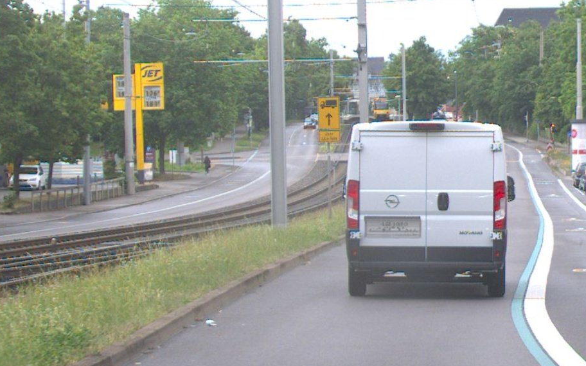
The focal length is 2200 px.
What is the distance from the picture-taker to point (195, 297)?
2434 centimetres

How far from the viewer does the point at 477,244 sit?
87.8 feet

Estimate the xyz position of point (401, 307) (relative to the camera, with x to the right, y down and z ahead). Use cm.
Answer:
(129, 148, 2613)

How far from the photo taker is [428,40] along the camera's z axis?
198 ft

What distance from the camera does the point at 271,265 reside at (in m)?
33.9

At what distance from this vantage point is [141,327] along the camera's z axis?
65.9ft

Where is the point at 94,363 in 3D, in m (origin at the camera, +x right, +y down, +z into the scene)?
(-1.46, 1.33, 16.32)

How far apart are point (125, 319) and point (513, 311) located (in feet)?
22.0

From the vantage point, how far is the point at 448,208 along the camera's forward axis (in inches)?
1055

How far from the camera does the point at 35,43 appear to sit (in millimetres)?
80086

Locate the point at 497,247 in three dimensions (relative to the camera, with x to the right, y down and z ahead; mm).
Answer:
(2490, 783, 26744)

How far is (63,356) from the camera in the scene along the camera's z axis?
51.9ft

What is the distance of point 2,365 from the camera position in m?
14.9

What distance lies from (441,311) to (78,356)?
32.2 feet
